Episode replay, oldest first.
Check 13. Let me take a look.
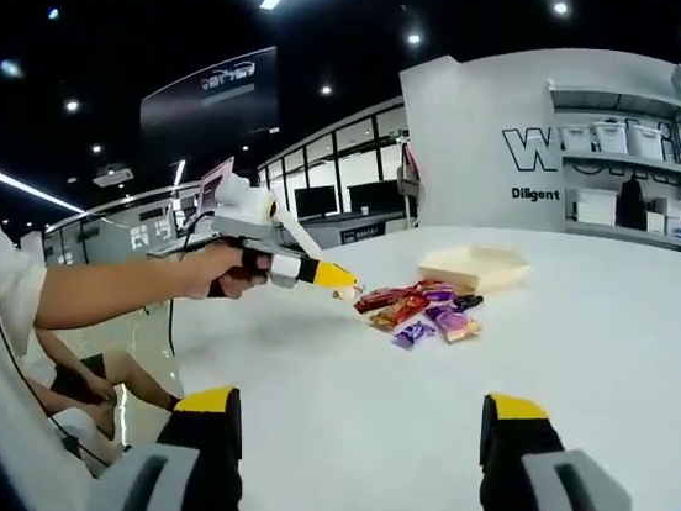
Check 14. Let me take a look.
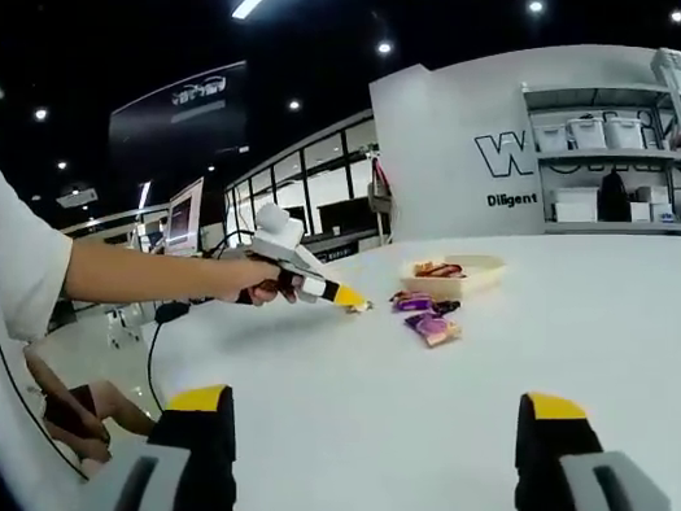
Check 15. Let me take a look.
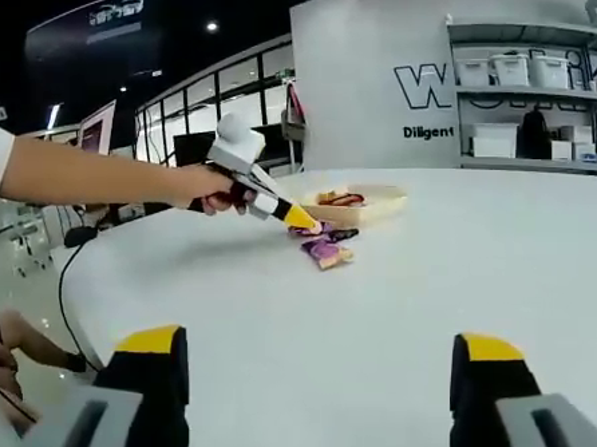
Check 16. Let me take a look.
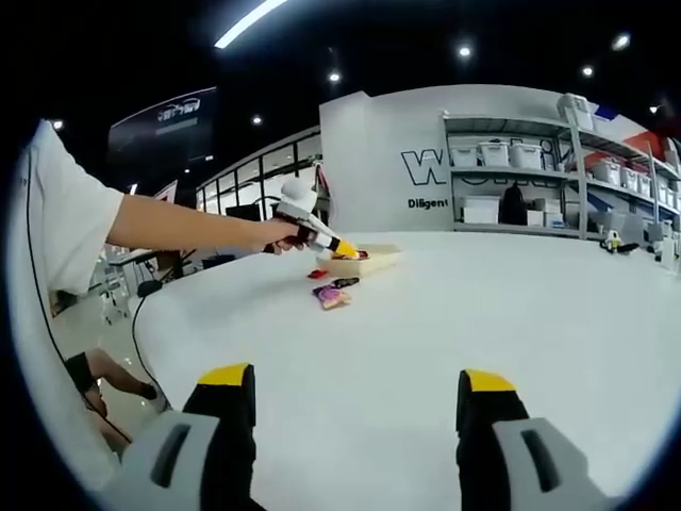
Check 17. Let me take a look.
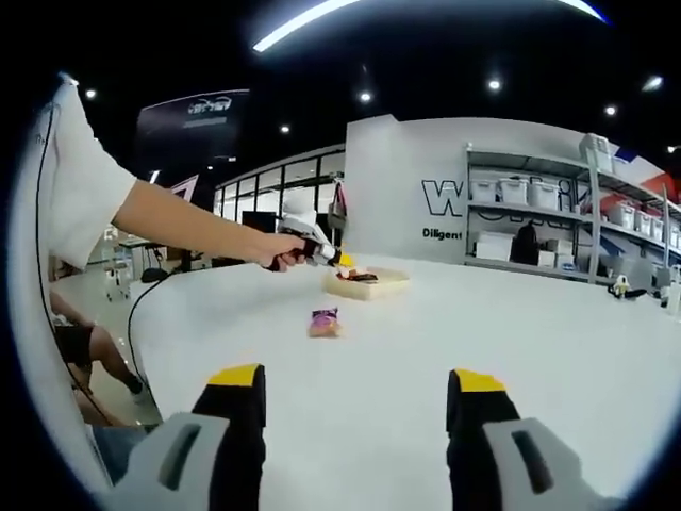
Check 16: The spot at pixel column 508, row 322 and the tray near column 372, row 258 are 0.28 meters apart.
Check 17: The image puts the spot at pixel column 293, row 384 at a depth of 0.18 meters.
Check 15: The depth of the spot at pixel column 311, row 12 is 2.45 meters.
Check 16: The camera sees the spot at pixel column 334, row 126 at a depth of 2.58 meters.
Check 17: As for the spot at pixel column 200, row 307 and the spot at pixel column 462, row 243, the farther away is the spot at pixel column 462, row 243.
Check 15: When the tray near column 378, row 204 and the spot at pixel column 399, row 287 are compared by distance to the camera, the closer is the spot at pixel column 399, row 287.
